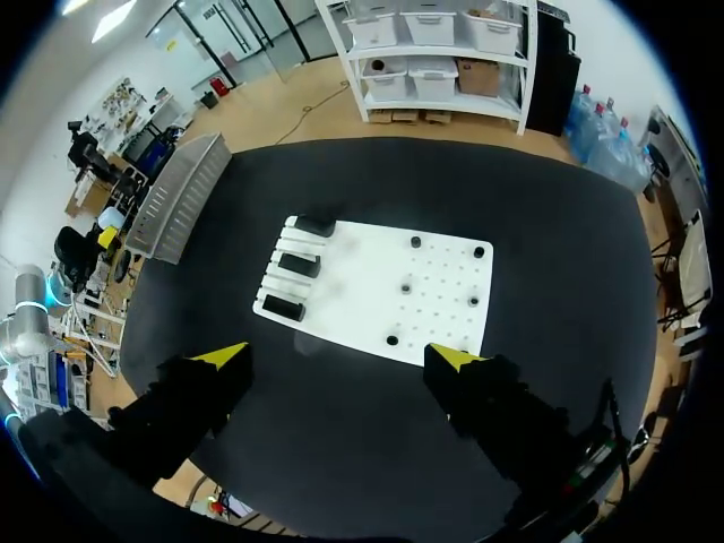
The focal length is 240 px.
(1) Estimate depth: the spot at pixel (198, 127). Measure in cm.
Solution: 266.1 cm
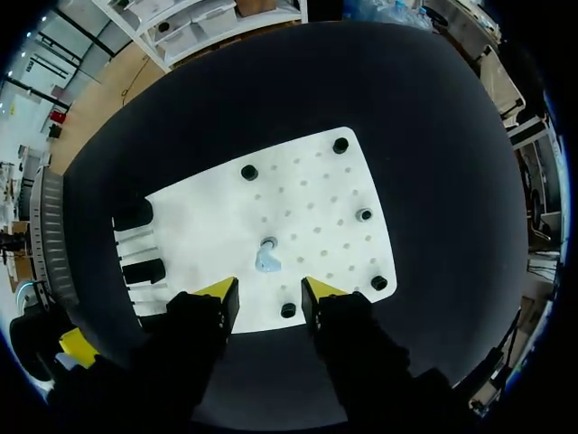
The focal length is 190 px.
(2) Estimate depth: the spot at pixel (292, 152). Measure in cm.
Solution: 15.9 cm
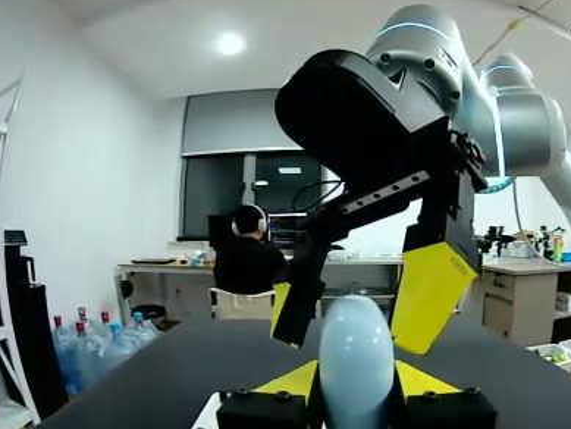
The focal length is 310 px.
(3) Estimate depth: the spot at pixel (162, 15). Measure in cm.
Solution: 176.7 cm
